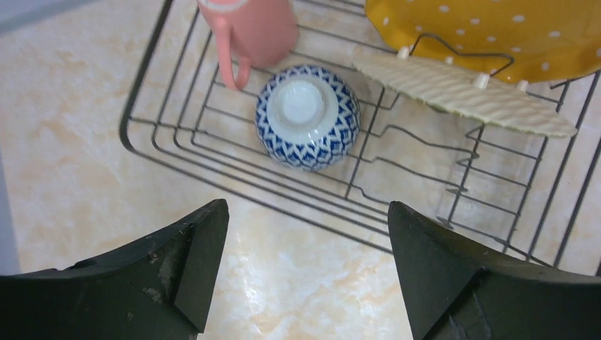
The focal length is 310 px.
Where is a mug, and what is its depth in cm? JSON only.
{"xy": [251, 24], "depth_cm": 27.0}
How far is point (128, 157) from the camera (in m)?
0.398
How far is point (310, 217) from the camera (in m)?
0.361
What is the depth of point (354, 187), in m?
0.353
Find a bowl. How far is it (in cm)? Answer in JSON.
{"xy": [307, 104], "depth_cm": 28.5}
